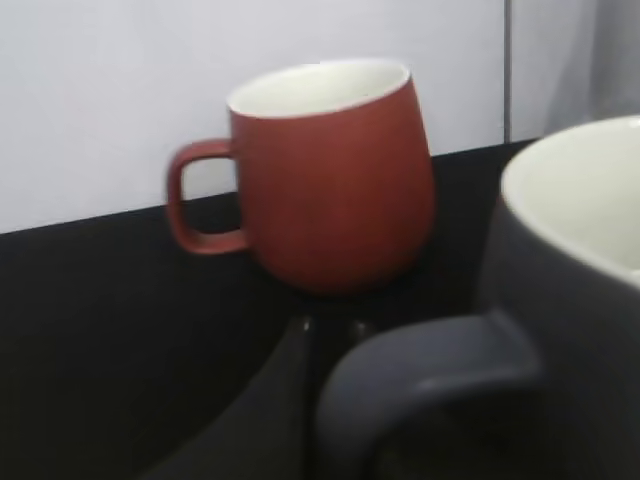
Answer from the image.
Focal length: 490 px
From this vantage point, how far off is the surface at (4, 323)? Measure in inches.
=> Roughly 8.9 inches.
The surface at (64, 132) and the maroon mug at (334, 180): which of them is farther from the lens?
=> The surface at (64, 132), it's more distant.
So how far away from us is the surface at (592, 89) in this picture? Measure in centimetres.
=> Maybe 30.3 centimetres.
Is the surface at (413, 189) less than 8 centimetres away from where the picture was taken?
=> no
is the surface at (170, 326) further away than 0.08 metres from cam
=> yes
